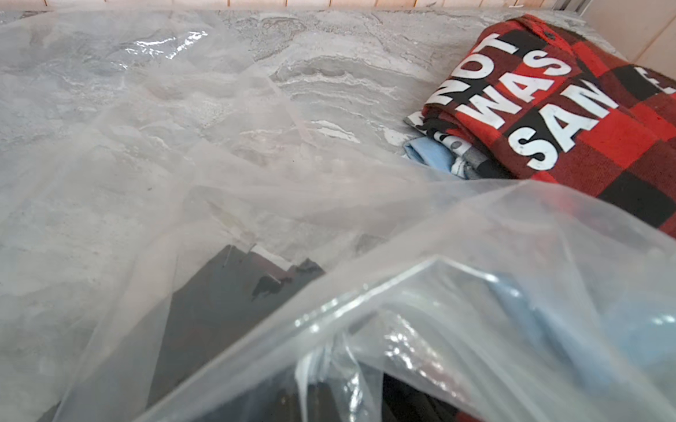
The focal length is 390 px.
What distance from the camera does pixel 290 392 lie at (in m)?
0.089

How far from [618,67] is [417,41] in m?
0.205

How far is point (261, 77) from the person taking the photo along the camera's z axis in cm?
38.5

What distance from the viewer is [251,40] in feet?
1.352

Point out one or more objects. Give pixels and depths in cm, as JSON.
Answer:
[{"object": "plaid shirt", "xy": [600, 129], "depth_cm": 31.0}, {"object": "vacuum bag", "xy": [59, 141], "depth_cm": 29.4}]

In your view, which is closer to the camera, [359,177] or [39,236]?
[39,236]

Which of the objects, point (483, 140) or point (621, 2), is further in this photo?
point (621, 2)

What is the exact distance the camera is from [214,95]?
357mm

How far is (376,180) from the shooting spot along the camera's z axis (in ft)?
1.075

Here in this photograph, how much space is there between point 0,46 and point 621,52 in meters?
0.802

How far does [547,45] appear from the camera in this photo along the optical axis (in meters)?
0.360

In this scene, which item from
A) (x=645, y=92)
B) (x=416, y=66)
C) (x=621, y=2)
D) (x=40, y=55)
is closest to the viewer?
(x=40, y=55)

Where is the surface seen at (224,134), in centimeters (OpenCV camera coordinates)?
(-10.2, -6.3, 33.3)

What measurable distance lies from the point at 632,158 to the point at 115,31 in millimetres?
470

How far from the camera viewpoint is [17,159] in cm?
27.8

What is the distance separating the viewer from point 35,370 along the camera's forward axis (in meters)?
0.214

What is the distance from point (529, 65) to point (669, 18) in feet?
1.227

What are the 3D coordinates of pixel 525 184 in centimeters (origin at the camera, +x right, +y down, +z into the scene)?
(14.6, -2.0, 31.8)
